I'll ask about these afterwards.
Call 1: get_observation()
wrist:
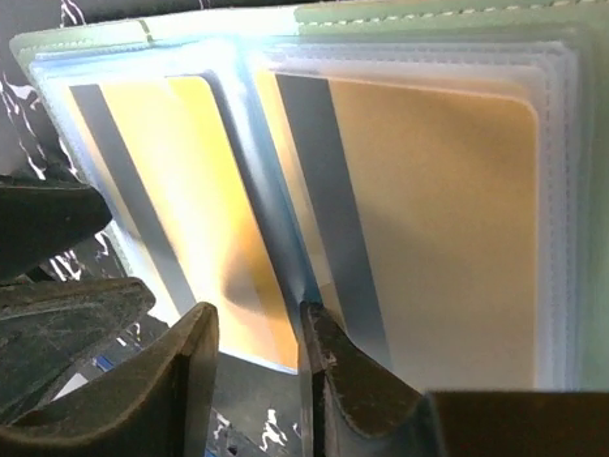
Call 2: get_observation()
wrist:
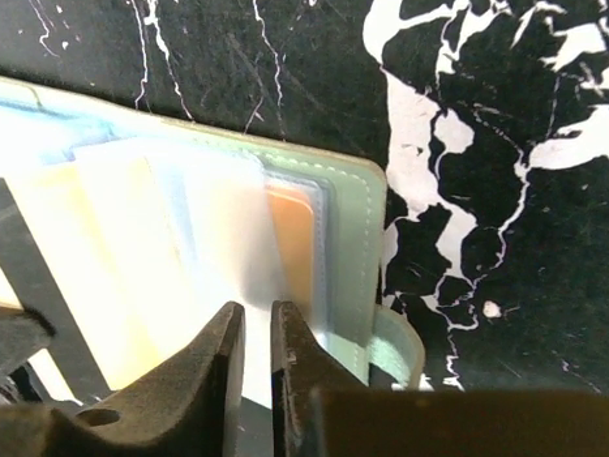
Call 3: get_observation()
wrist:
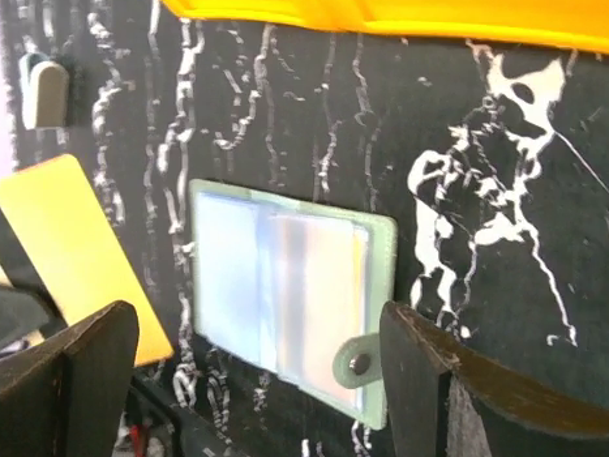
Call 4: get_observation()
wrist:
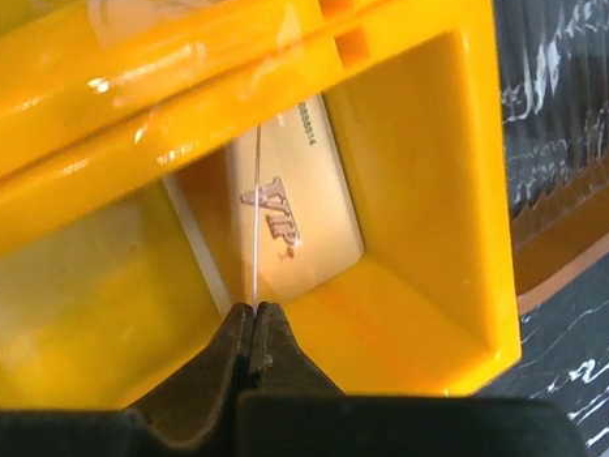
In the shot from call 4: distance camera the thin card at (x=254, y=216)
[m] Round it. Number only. 0.19
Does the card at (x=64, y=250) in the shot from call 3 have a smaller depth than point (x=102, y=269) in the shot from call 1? Yes.
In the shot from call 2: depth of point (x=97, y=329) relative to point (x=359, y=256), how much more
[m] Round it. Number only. 0.04
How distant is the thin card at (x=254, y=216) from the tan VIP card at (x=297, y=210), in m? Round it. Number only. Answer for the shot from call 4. 0.02
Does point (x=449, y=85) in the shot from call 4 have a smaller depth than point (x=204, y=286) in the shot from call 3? Yes.
